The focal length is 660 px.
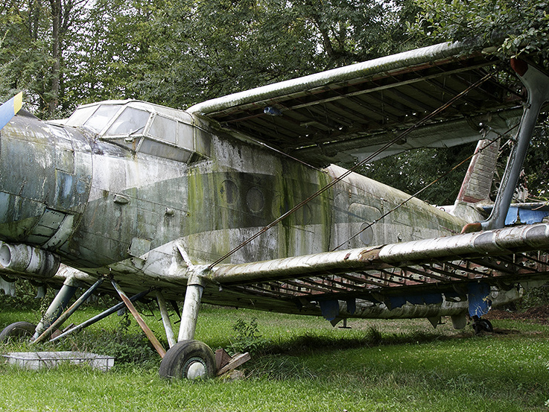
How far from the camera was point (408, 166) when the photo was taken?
22058 mm

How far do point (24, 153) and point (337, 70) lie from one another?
434cm

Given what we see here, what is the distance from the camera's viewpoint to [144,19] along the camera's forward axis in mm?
31593

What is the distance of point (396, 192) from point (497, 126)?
337cm

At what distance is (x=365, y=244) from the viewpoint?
1219 centimetres

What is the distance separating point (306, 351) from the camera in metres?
13.6

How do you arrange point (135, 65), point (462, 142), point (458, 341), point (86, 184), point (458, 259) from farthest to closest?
point (135, 65), point (458, 341), point (462, 142), point (86, 184), point (458, 259)

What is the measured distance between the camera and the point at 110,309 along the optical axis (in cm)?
1056

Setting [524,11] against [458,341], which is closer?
[524,11]

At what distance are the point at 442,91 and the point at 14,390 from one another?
7.01 meters

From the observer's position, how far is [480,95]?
9954 mm

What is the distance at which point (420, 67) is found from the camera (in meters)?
8.79

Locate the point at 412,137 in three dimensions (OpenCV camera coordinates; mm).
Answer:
(2319, -1150, 11070)

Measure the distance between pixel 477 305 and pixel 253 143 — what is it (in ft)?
14.7

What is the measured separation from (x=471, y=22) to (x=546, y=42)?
0.97m

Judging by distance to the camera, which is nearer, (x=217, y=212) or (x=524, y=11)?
(x=524, y=11)

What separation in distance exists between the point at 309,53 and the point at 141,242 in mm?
14166

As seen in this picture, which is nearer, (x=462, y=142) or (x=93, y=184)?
(x=93, y=184)

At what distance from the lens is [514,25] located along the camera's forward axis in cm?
766

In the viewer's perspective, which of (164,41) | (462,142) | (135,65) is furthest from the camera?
(135,65)

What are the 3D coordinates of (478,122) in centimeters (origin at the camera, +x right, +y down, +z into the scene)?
(321, -131, 1032)

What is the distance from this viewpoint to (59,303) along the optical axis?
39.6ft

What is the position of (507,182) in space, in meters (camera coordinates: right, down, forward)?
(2.99, -0.30, 8.39)
